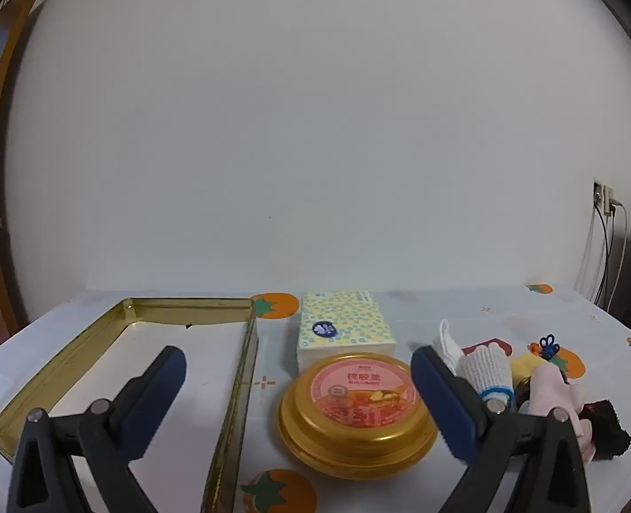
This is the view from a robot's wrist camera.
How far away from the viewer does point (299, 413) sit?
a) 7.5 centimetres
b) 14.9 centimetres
b
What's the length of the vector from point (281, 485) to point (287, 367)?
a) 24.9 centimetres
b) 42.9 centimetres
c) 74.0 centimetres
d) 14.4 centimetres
d
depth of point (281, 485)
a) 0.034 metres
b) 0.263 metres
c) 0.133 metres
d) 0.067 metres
c
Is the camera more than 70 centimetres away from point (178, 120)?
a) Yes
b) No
b
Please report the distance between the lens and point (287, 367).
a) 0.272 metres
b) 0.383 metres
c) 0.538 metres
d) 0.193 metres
a
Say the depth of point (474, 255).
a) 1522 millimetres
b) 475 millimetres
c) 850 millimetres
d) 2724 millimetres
b
